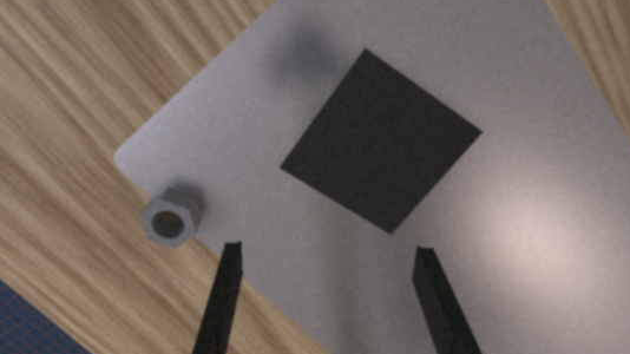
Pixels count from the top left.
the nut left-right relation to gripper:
left
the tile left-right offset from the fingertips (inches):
right by 1.5
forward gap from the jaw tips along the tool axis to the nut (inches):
4.4
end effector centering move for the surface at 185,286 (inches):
left by 3.8, down by 4.6
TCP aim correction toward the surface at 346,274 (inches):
right by 0.8, down by 4.1
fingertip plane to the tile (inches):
4.7
